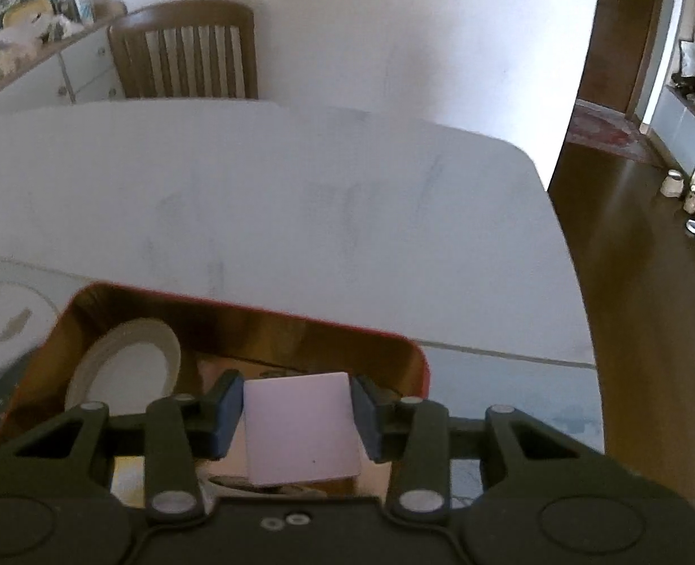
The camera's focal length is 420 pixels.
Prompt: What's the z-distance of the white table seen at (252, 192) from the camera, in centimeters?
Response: Estimated at 34.3 cm.

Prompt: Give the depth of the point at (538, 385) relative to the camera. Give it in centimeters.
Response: The depth is 23.2 cm.

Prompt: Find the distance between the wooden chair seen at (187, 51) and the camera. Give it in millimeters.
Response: Roughly 965 mm from the viewpoint.

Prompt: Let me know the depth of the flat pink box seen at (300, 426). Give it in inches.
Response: About 5.0 in.

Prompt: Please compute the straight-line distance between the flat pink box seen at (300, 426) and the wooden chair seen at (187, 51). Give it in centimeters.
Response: approx 115.4 cm

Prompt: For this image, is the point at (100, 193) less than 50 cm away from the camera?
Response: Yep.

